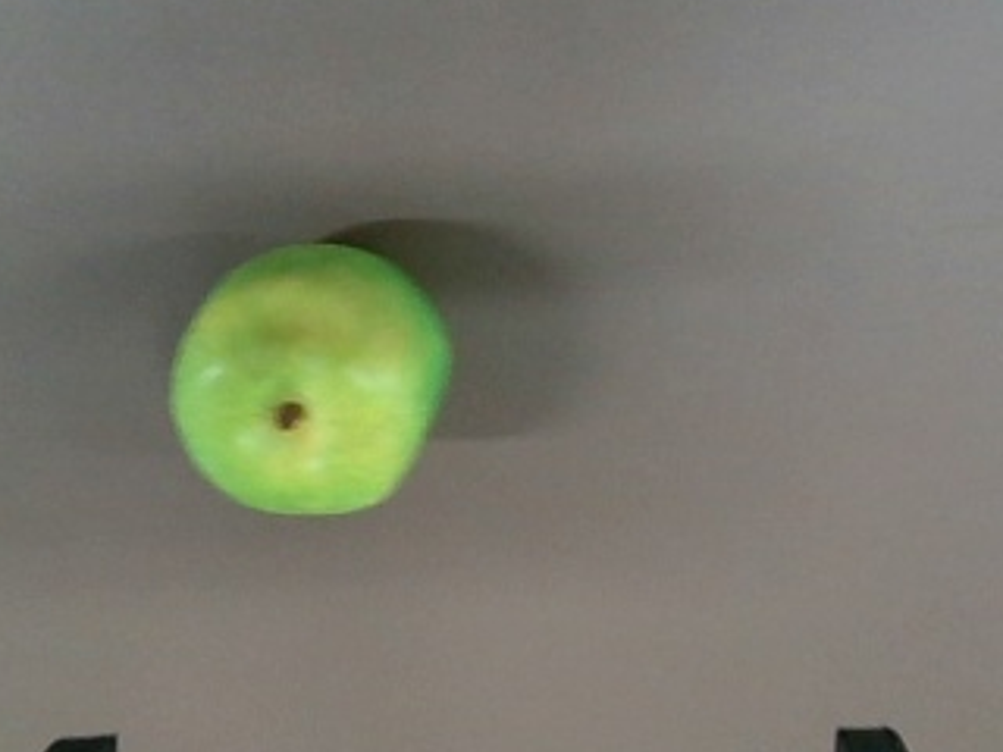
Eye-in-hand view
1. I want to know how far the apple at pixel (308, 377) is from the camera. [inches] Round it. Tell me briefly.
The apple at pixel (308, 377) appears at a camera distance of 13 in.
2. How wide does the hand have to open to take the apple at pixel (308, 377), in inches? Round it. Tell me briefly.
The real width of the apple at pixel (308, 377) is roughly 3 in.
